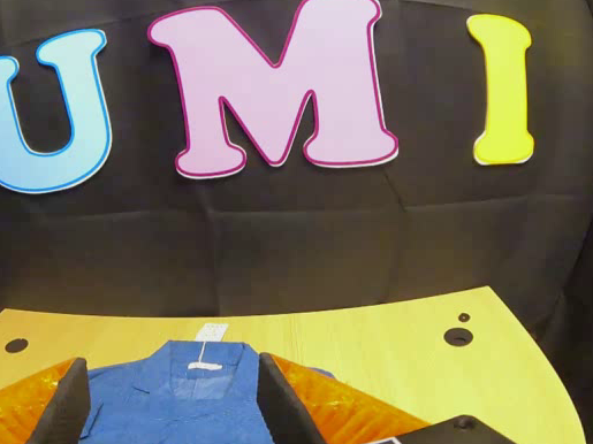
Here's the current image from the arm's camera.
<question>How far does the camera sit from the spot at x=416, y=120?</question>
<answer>around 0.568 meters</answer>
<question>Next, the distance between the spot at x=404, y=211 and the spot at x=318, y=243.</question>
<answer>around 0.168 meters</answer>
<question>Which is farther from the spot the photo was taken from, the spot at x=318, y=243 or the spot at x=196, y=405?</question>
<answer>the spot at x=318, y=243</answer>
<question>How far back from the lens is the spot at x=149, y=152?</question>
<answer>around 0.552 meters</answer>
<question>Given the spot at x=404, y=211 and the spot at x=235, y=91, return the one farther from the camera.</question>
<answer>the spot at x=404, y=211</answer>
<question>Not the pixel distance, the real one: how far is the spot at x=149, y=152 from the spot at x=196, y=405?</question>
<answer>around 0.459 meters</answer>
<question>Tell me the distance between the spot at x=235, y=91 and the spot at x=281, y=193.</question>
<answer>around 0.199 meters</answer>
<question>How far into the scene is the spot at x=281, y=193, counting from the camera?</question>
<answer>around 0.605 meters</answer>
